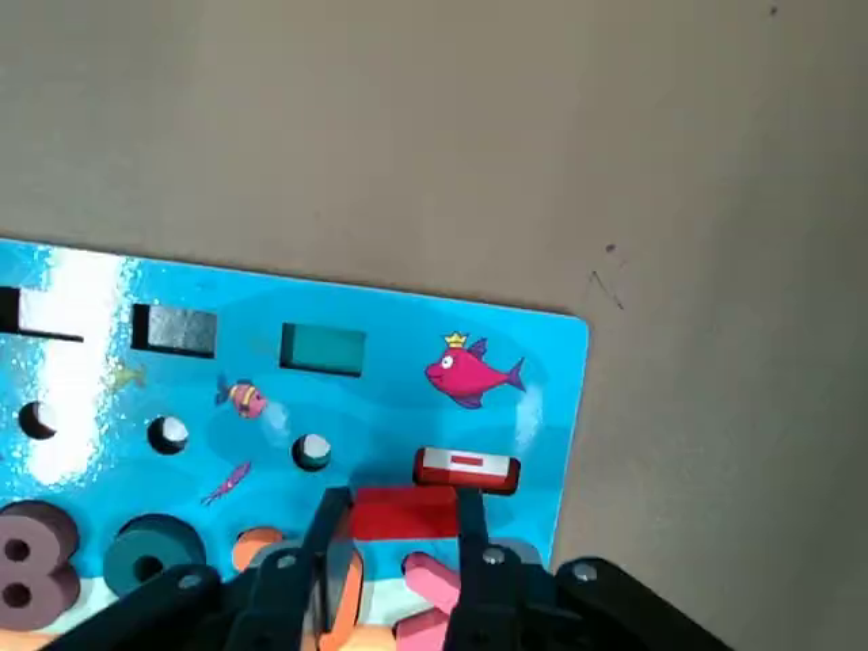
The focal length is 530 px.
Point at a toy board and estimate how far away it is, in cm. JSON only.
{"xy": [185, 403], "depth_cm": 17.3}
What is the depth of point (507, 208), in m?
0.17
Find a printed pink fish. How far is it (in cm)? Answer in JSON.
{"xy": [248, 400], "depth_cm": 17.4}
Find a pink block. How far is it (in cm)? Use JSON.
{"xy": [429, 577], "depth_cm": 17.5}
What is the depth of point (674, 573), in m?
0.19
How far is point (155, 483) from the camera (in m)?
0.18
